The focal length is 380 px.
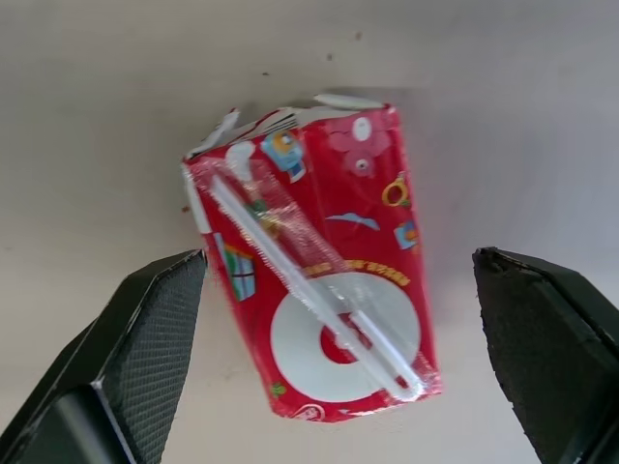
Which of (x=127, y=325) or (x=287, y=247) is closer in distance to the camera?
(x=127, y=325)

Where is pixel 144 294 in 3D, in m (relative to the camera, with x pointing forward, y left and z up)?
(0.070, 0.030, -0.012)

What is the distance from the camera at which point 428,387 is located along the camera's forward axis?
125 millimetres

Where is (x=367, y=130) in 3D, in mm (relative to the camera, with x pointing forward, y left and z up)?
(107, -17, 28)

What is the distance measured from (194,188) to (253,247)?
24 millimetres

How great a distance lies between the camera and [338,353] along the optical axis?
120mm

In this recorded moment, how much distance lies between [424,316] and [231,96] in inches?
3.69

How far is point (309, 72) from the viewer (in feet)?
0.406

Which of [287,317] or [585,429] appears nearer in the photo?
[585,429]

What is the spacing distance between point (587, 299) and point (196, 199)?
93mm

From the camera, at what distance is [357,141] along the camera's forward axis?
0.107 m

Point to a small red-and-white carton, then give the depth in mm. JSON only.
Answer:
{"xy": [319, 281], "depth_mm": 113}

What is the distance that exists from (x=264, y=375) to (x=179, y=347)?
4.7 centimetres

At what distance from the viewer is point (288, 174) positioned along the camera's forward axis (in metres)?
0.107

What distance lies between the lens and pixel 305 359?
0.120m

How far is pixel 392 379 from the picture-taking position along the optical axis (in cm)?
12.2

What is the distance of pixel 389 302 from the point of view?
0.116 metres
